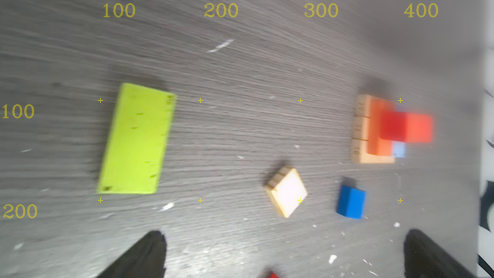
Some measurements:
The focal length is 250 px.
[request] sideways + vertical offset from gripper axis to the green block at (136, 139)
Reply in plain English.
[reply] The end effector points straight at the green block at (136, 139) after shifting 8.6 cm to the left and 0.4 cm up.
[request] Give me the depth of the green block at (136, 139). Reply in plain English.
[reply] The range from the camera to the green block at (136, 139) is 14.8 cm.
